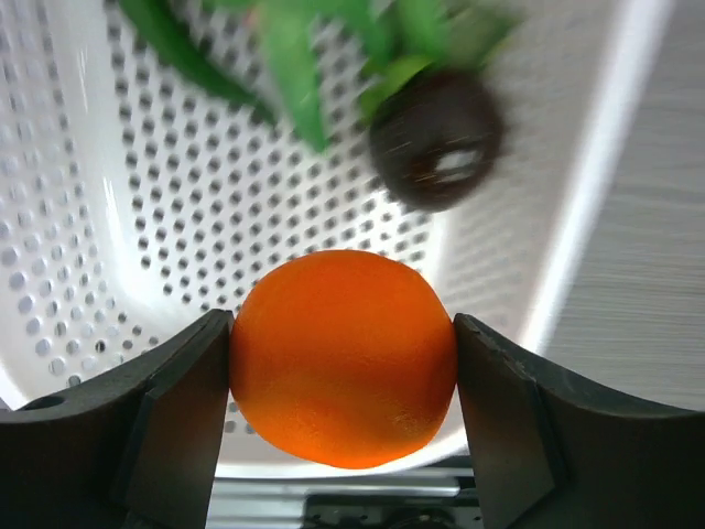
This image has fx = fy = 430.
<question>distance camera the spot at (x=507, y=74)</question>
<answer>It's roughly 19.5cm from the lens.</answer>
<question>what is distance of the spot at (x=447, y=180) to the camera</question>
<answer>It's 18.4cm away.</answer>
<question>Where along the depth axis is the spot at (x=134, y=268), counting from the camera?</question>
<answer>Close to 25.4cm.</answer>
